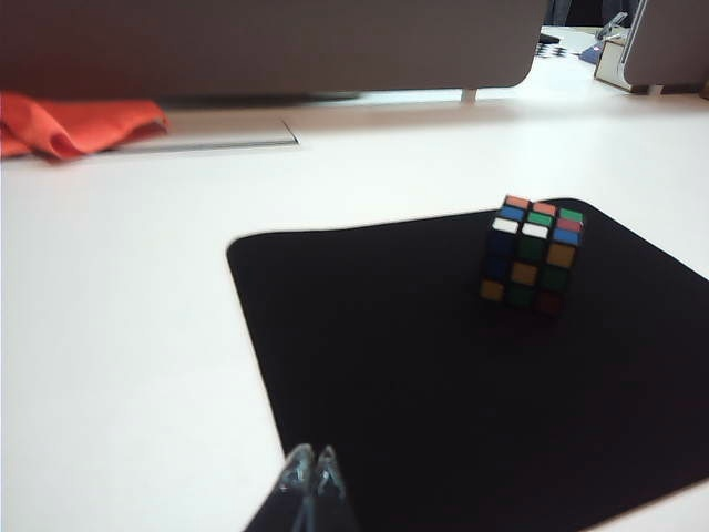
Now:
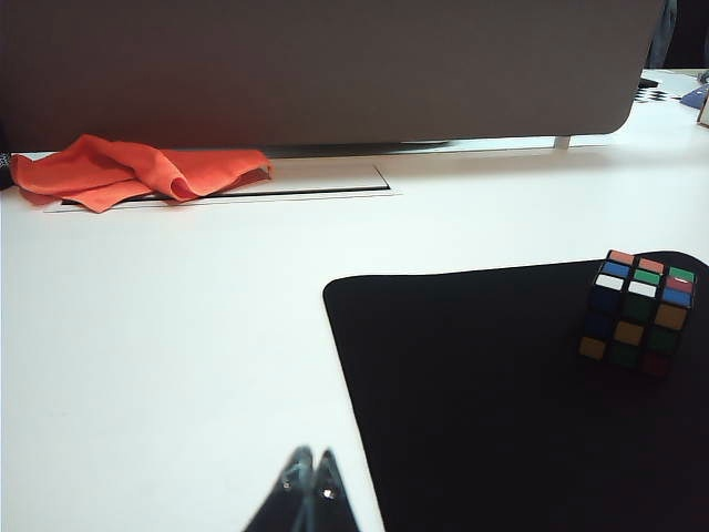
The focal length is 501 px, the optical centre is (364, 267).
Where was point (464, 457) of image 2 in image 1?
[370, 402]
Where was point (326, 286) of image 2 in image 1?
[228, 245]
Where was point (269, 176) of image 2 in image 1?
[165, 130]
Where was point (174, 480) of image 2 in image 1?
[60, 454]
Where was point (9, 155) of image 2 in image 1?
out of view
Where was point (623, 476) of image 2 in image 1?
[517, 406]
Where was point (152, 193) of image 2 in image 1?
[30, 151]
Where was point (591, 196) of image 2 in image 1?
[495, 148]
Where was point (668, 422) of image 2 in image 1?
[559, 354]
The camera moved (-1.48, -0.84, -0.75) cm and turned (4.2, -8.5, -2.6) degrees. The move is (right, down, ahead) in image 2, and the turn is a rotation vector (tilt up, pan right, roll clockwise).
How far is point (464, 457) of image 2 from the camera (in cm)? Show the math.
Match in image 1: (370, 402)
Lens distortion: small
With the camera's turn undone = (370, 402) rotated by (-4.2, 8.5, 2.6) degrees = (439, 446)
Disparity in x = 439 - 464 = -25 px
Pixels from centre = 439 - 364 = 75 px
Depth = (focal length × move right - pixels from centre × move ahead) / disparity = (501 × (-1.48) - 75 × (-0.75)) / (-25) = (-741.48 - (-56.25)) / (-25) = -685.23 / (-25) = 27.4 cm
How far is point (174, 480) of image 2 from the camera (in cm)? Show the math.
Match in image 1: (60, 454)
Lens distortion: small
With the camera's turn undone = (60, 454) rotated by (-4.2, 8.5, 2.6) degrees = (139, 469)
Disparity in x = 139 - 174 = -35 px
Pixels from centre = 139 - 364 = -225 px
Depth = (focal length × move right - pixels from centre × move ahead) / disparity = (501 × (-1.48) - (-225) × (-0.75)) / (-35) = (-741.48 - 168.75) / (-35) = -910.23 / (-35) = 26.0 cm
